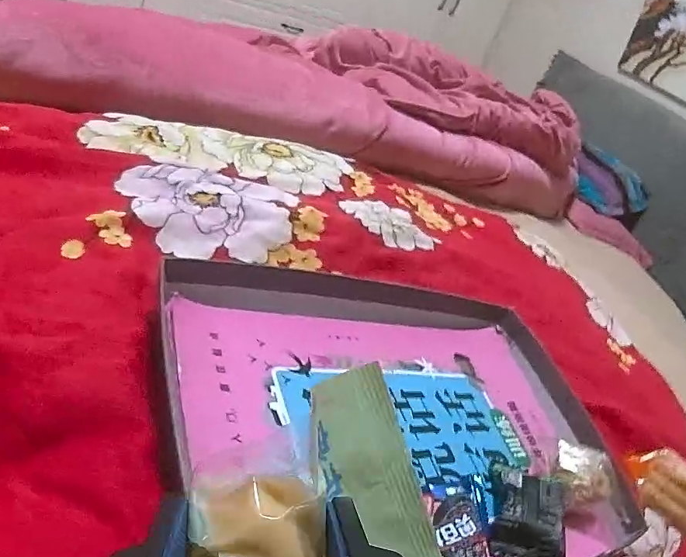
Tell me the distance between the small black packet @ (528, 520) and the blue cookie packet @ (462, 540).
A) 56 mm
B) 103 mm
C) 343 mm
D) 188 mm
A) 56 mm
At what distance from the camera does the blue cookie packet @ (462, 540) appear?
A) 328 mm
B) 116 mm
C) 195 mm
C) 195 mm
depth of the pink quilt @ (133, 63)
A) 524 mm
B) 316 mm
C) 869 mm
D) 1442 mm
A) 524 mm
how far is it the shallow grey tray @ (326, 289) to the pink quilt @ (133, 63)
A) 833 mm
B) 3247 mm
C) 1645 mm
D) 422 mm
D) 422 mm
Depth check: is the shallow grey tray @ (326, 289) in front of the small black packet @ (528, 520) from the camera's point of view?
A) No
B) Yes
A) No
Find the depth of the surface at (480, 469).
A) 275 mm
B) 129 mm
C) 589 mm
A) 275 mm
